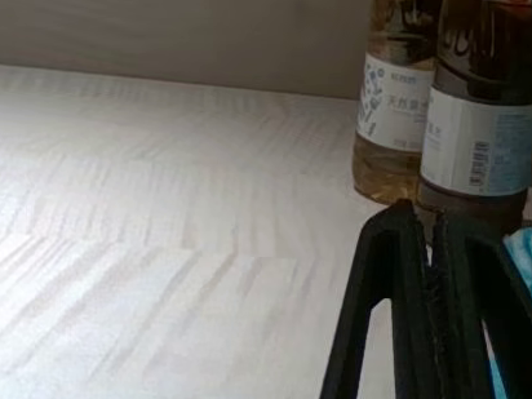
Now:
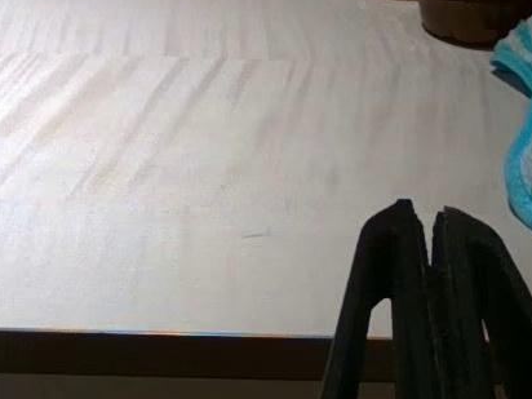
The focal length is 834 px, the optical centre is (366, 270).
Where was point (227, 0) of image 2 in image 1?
[241, 198]
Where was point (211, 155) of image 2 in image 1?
[219, 346]
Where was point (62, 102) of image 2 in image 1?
[86, 287]
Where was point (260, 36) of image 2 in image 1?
[269, 234]
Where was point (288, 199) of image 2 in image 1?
[288, 393]
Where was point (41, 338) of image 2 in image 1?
out of view
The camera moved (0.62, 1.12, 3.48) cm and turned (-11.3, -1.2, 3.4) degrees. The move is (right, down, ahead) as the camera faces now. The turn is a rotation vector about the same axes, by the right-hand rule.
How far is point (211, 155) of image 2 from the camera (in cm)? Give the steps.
Match in image 1: (219, 346)
Lens distortion: small
Without the rotation = (219, 346) rotated by (11.3, 1.2, -3.4) degrees = (237, 189)
Disparity in y = 189 - 155 = 34 px
Pixels from centre = 189 - 270 = -81 px
Depth = (focal length * move down - pixels from centre * move ahead) / disparity = (834 * 1.12 - (-81) * 3.48) / 34 = (934.08 - (-281.88)) / 34 = 1215.96 / 34 = 35.8 cm
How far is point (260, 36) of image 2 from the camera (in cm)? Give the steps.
Match in image 1: (269, 234)
Lens distortion: small
Without the rotation = (269, 234) rotated by (11.3, 1.2, -3.4) degrees = (277, 72)
Disparity in y = 72 - 36 = 36 px
Pixels from centre = 72 - 270 = -198 px
Depth = (focal length * move down - pixels from centre * move ahead) / disparity = (834 * 1.12 - (-198) * 3.48) / 36 = (934.08 - (-689.04)) / 36 = 1623.12 / 36 = 45.1 cm
